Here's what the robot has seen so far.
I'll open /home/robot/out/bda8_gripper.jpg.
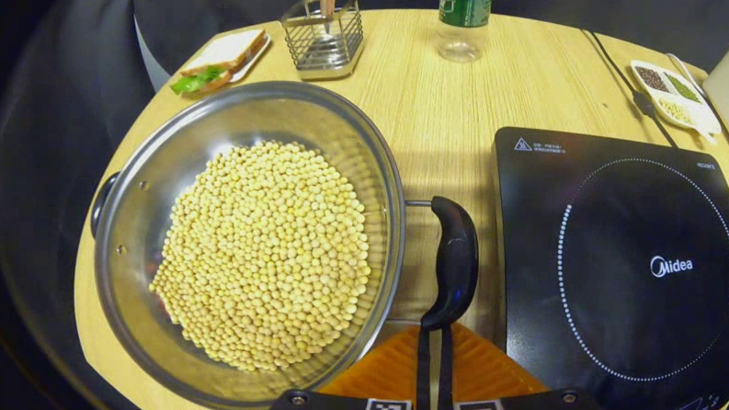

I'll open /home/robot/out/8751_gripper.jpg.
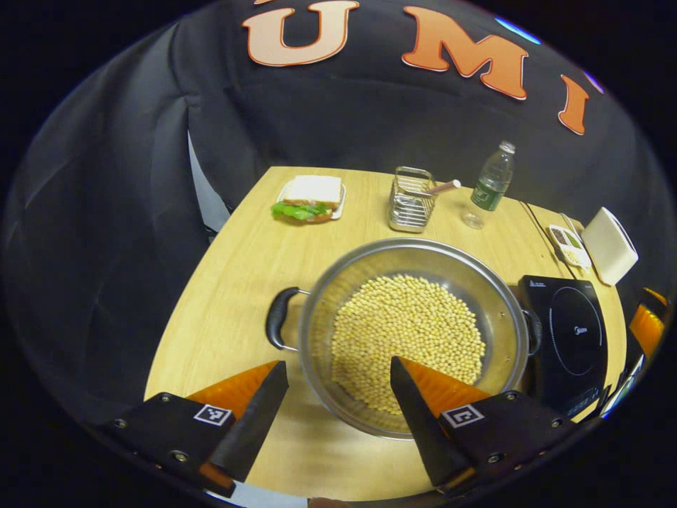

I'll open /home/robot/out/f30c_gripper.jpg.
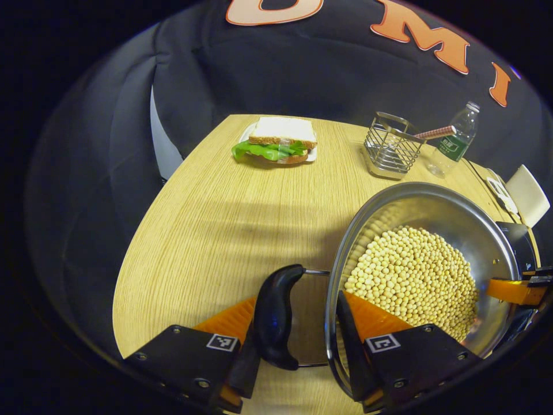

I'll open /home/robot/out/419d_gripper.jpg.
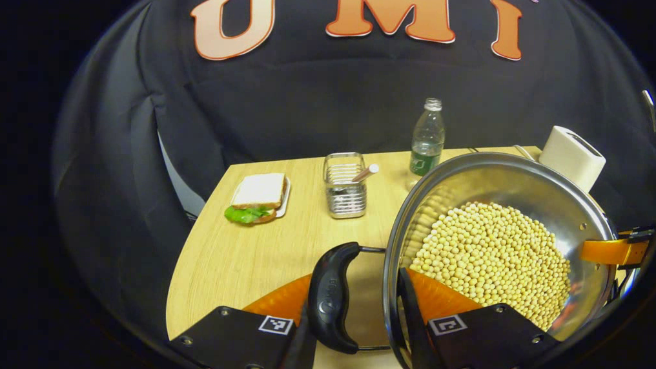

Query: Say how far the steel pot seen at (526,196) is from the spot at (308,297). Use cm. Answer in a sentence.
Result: As the crow flies, the steel pot seen at (526,196) to the spot at (308,297) is 25.2 cm.
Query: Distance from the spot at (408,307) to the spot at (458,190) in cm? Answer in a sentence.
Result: The direct distance between the spot at (458,190) and the spot at (408,307) works out to 14.2 cm.
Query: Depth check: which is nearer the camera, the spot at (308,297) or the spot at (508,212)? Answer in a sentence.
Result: Looking at the spot at (308,297) and the spot at (508,212), what sits nearer the lens is the spot at (308,297).
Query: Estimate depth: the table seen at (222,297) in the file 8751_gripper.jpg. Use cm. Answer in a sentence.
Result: The distance from the camera to the table seen at (222,297) in the file 8751_gripper.jpg comes out to 31.4 cm.
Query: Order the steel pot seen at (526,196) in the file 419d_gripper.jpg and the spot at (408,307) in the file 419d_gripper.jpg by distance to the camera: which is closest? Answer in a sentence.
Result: Between the steel pot seen at (526,196) in the file 419d_gripper.jpg and the spot at (408,307) in the file 419d_gripper.jpg, the one more in the foreground is the spot at (408,307) in the file 419d_gripper.jpg.
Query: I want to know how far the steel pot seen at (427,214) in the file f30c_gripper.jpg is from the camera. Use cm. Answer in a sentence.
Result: The steel pot seen at (427,214) in the file f30c_gripper.jpg lies at roughly 16.9 cm from the camera.
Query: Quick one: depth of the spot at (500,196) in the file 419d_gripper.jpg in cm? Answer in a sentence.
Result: The spot at (500,196) in the file 419d_gripper.jpg has a depth from the camera of 17.3 cm.
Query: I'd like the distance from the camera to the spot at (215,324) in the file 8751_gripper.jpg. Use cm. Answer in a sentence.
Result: The spot at (215,324) in the file 8751_gripper.jpg sits 28.1 cm from the camera.
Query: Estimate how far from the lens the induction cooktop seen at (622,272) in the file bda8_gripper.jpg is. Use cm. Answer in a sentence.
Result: The range from the camera to the induction cooktop seen at (622,272) in the file bda8_gripper.jpg is 12.2 cm.
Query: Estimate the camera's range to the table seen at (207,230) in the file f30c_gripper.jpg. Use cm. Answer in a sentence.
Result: The estimated depth of the table seen at (207,230) in the file f30c_gripper.jpg from the camera is 20.4 cm.
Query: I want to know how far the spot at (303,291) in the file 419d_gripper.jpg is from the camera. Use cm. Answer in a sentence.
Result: The distance from the camera to the spot at (303,291) in the file 419d_gripper.jpg is 10.2 cm.
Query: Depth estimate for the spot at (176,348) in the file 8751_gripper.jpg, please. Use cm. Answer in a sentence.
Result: Measured from the camera, the spot at (176,348) in the file 8751_gripper.jpg is 24.7 cm away.
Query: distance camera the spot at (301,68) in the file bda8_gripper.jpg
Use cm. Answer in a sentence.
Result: The range from the camera to the spot at (301,68) in the file bda8_gripper.jpg is 32.0 cm.
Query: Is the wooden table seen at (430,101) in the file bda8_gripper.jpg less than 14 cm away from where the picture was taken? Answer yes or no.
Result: no
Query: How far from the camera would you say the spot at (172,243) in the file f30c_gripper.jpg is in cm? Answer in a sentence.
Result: Measured from the camera, the spot at (172,243) in the file f30c_gripper.jpg is 19.2 cm away.
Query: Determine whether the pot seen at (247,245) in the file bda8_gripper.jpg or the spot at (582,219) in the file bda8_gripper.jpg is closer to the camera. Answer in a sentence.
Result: Of the two, the pot seen at (247,245) in the file bda8_gripper.jpg and the spot at (582,219) in the file bda8_gripper.jpg, the one nearest the camera is the spot at (582,219) in the file bda8_gripper.jpg.
